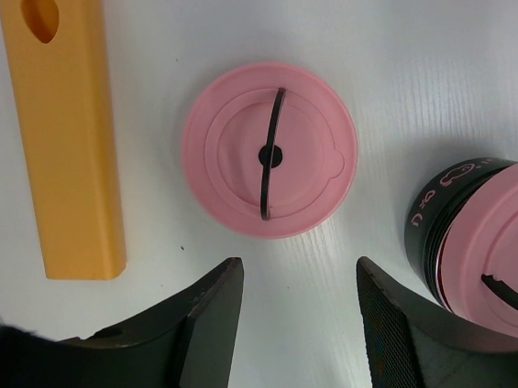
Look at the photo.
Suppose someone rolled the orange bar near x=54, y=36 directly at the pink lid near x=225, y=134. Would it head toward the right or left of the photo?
right

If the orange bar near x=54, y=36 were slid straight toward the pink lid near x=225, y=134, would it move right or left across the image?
right

